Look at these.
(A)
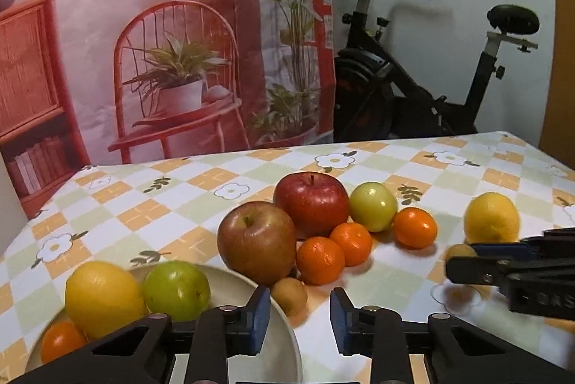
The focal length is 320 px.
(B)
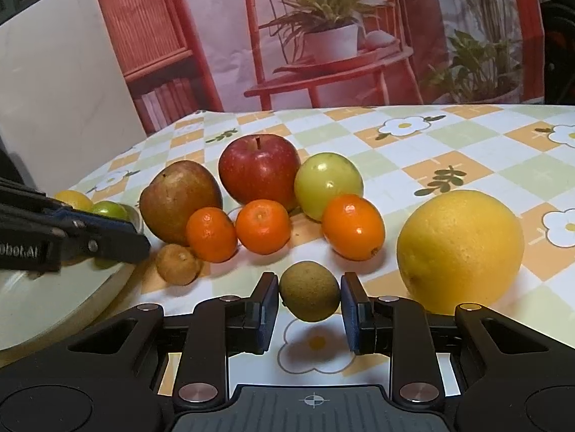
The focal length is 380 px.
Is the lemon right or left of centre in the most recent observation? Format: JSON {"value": "right"}
